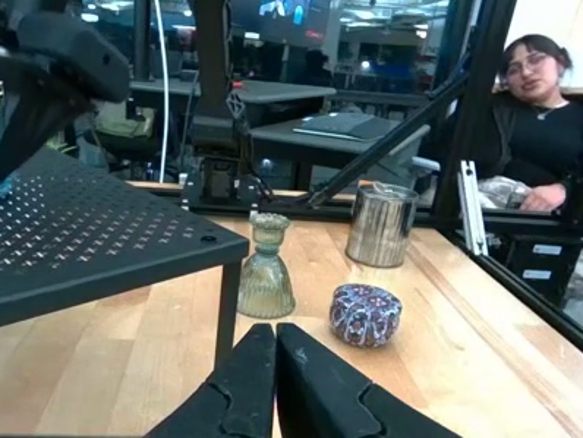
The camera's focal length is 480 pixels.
Q1. Please work out how wide the purple patterned holder is. Reply in plain English.
A1. From the image, the width of the purple patterned holder is estimated at 5.8 centimeters.

Q2. Depth reading at the purple patterned holder? Reply in plain English.
A2. The range from the camera to the purple patterned holder is 41.6 centimeters.

